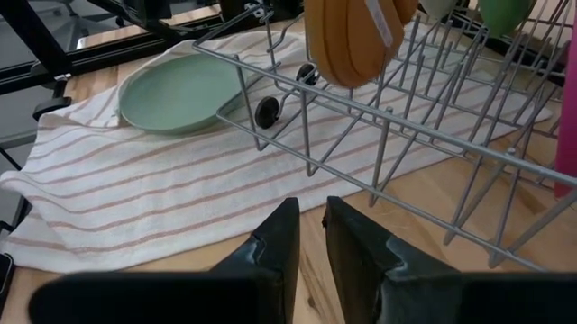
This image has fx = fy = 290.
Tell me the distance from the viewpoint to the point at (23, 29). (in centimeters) 51.3 centimeters
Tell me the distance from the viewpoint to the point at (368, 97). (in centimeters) 43.2 centimeters
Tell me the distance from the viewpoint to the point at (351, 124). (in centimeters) 39.7 centimeters
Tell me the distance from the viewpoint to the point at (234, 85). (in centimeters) 46.7 centimeters
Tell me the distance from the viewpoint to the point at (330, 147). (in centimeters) 38.1 centimeters
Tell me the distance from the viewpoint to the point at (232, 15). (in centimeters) 61.5 centimeters
